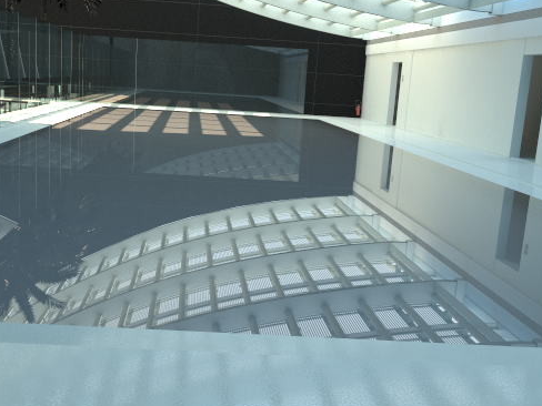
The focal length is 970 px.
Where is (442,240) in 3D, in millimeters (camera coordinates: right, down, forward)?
(1731, 385, 9929)

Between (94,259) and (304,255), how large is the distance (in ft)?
6.14

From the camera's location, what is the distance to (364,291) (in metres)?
7.16

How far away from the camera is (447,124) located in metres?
29.0

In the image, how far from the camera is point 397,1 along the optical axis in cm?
3042

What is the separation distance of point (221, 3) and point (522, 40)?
847 inches

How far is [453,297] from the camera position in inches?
281

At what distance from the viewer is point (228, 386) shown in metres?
4.51

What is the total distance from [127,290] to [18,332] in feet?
4.55

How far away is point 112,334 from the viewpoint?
17.8 feet

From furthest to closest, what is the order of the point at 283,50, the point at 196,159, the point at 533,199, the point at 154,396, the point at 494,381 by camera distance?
the point at 283,50 > the point at 196,159 > the point at 533,199 > the point at 494,381 > the point at 154,396

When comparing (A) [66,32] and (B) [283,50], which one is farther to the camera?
(B) [283,50]

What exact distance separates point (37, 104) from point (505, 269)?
2264 centimetres

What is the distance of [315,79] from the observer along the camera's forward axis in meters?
43.2

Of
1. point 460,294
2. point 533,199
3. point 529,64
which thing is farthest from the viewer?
point 529,64

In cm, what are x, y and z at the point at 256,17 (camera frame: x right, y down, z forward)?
(-66, -766, 4266)

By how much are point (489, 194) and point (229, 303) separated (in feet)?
29.7

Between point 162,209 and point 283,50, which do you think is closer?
point 162,209

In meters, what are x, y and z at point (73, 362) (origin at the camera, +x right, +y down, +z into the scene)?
(-0.98, 0.78, 4.73)

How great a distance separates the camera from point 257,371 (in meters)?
4.80

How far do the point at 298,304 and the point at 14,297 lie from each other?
188 cm

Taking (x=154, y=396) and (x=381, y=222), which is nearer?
(x=154, y=396)

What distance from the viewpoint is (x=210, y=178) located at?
14.5 metres
